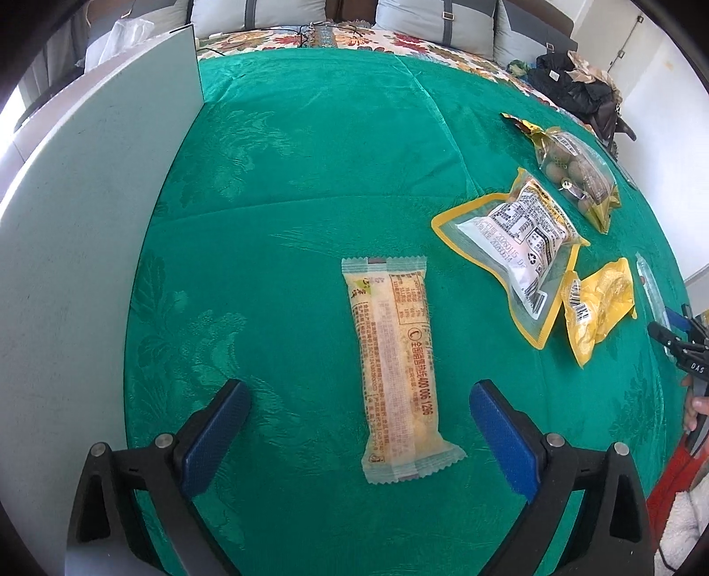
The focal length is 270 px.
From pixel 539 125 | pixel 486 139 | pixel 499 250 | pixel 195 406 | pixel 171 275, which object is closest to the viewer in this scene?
pixel 195 406

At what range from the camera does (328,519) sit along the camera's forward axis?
0.096 metres

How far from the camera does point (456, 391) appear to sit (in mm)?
128

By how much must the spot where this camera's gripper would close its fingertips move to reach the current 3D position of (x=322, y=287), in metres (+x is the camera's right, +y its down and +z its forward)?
(-0.018, -0.043, 0.008)

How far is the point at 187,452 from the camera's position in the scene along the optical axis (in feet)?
0.199

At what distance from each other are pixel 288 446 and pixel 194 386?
53mm

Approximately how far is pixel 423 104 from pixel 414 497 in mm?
342

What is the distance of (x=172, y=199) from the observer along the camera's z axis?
147 millimetres

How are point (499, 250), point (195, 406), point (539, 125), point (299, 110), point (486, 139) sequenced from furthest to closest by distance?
point (539, 125), point (486, 139), point (299, 110), point (499, 250), point (195, 406)

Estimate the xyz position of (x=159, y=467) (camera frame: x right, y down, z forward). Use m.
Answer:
(-0.054, 0.045, 0.050)

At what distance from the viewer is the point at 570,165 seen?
0.193m

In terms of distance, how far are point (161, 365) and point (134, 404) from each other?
29 mm

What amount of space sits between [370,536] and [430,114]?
34.2 cm

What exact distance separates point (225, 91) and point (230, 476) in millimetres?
350

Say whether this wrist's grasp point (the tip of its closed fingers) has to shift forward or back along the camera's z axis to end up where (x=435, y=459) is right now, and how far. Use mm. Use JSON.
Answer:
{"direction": "back", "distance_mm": 31}

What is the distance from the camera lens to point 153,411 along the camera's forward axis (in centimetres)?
10.0

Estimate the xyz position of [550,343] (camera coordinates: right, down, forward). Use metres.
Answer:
(0.127, 0.025, 0.146)

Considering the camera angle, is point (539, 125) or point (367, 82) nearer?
point (367, 82)

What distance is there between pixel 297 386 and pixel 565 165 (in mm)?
318

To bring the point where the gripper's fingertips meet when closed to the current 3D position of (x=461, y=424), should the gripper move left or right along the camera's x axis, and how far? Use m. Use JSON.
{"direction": "right", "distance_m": 0.053}

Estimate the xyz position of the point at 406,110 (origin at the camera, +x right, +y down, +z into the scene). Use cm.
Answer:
(4.9, -19.7, 22.3)

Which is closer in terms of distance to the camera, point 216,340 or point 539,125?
point 216,340

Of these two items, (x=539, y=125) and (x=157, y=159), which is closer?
(x=157, y=159)

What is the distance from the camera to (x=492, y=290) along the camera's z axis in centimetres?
15.4

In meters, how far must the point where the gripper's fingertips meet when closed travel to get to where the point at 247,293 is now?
0.069

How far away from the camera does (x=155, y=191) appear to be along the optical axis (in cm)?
14.1

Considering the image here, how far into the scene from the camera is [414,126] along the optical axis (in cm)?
21.1
